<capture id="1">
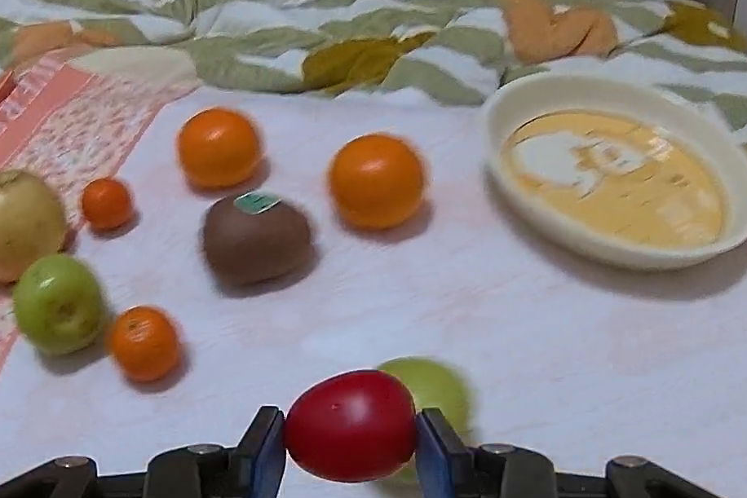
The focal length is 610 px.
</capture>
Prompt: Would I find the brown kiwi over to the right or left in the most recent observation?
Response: left

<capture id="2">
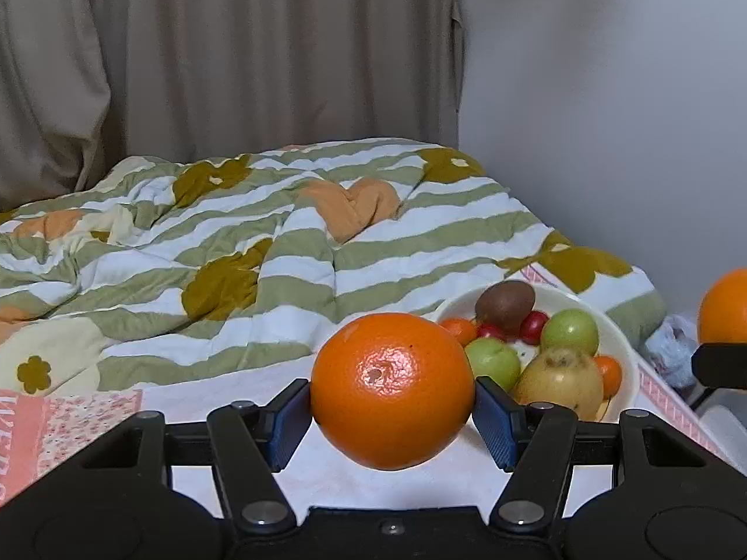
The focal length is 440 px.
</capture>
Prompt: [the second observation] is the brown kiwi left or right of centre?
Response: right

